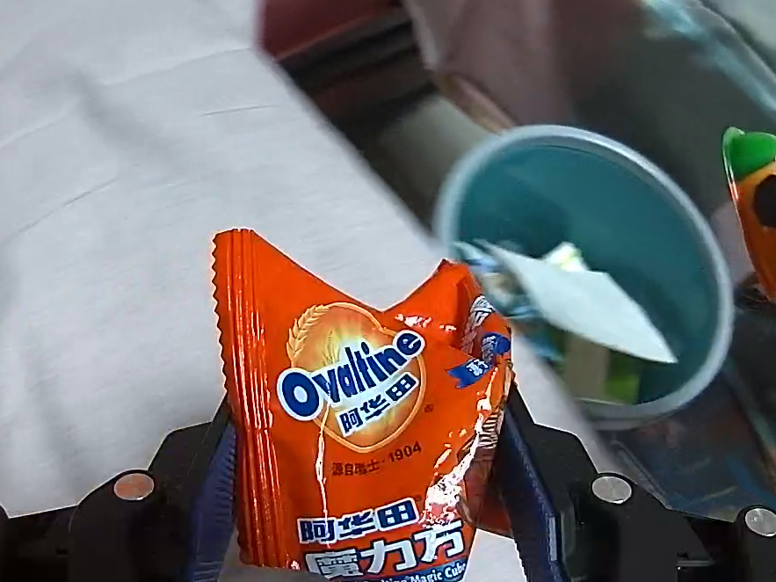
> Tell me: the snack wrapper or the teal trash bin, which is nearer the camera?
the snack wrapper
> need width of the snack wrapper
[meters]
0.050m
